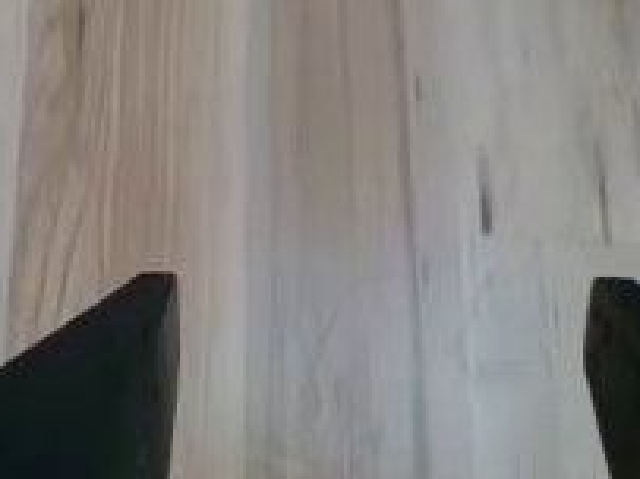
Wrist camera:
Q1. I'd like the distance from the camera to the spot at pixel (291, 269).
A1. 19.9 centimeters.

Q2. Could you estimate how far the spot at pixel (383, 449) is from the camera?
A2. 19.6 centimeters.

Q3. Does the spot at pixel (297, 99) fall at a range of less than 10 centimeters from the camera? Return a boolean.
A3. False

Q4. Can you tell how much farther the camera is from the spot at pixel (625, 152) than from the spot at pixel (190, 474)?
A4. 3.5 centimeters.

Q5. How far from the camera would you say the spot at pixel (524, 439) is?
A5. 20.2 centimeters.

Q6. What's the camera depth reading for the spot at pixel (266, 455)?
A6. 19.0 centimeters.

